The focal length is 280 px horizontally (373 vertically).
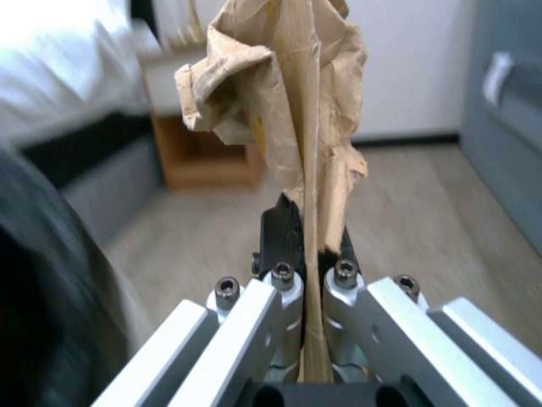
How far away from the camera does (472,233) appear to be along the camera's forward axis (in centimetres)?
76.2

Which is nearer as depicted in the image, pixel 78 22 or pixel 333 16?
pixel 333 16

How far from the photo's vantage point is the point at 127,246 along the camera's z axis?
96.3 centimetres

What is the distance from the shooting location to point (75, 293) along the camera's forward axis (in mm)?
169

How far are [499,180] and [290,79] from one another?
949mm

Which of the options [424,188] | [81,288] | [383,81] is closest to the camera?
[81,288]

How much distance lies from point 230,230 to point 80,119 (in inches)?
20.35

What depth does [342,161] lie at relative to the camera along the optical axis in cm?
11.1

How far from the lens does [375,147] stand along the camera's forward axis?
1243 millimetres

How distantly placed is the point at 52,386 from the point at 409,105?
4.227ft

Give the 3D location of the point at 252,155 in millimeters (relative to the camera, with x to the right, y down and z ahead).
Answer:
(-74, -149, 1100)

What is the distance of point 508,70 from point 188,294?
974 millimetres

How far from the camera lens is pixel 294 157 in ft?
0.38

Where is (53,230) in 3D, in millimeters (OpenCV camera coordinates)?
(-141, 12, 176)

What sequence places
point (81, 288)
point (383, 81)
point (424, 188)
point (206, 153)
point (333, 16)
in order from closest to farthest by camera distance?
point (333, 16) → point (81, 288) → point (424, 188) → point (383, 81) → point (206, 153)

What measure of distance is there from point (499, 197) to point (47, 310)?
1.03 metres

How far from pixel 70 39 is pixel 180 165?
54.5 cm

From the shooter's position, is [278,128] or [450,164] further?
[450,164]

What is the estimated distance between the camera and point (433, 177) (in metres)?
1.01

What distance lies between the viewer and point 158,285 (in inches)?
30.95

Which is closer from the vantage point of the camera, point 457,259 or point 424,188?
point 457,259

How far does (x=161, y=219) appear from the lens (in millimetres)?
1080

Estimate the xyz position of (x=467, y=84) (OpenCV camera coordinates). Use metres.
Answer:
(0.754, -0.349, 1.048)
